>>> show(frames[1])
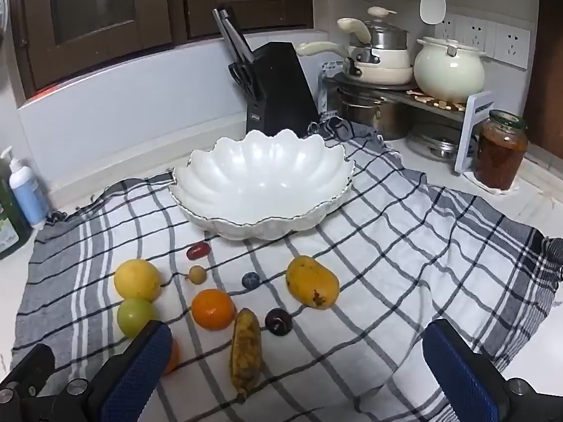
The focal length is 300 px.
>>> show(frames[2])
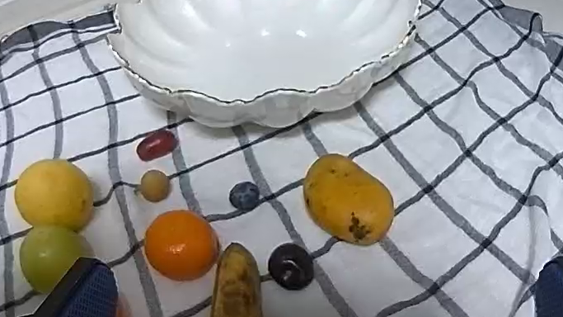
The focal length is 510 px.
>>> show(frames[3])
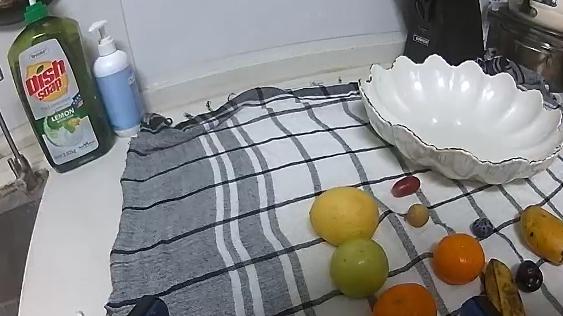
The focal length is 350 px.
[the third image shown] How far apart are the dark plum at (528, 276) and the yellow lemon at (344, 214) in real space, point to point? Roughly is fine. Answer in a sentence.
Measured point to point, the dark plum at (528, 276) and the yellow lemon at (344, 214) are 18 cm apart.

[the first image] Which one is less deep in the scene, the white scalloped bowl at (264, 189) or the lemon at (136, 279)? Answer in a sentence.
Of the white scalloped bowl at (264, 189) and the lemon at (136, 279), the one in front from the camera's view is the lemon.

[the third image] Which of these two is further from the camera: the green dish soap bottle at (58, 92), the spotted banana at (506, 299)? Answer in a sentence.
As for the green dish soap bottle at (58, 92) and the spotted banana at (506, 299), the farther away is the green dish soap bottle.

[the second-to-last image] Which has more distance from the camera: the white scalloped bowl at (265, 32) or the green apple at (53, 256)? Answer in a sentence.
Ranking the green apple at (53, 256) and the white scalloped bowl at (265, 32) by depth, the farther comes out as the white scalloped bowl.

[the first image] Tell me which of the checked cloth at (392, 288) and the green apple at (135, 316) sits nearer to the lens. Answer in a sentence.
Out of the checked cloth at (392, 288) and the green apple at (135, 316), closest to the camera is the green apple.

